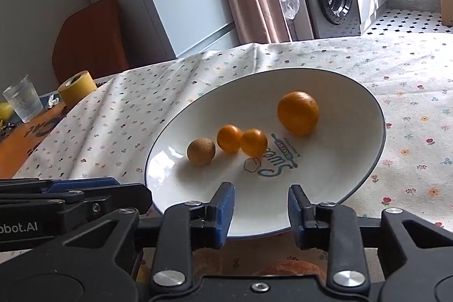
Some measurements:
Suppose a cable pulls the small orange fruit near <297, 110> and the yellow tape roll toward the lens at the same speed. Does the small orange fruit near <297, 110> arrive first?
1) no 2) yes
2
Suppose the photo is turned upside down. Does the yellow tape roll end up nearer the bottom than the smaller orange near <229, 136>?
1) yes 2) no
1
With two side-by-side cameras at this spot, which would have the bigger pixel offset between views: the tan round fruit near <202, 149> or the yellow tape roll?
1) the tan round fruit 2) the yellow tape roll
1
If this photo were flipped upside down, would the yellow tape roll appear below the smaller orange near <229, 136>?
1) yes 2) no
1
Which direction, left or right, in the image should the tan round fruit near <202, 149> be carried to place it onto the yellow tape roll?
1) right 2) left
2
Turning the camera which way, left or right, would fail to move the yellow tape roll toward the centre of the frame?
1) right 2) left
1
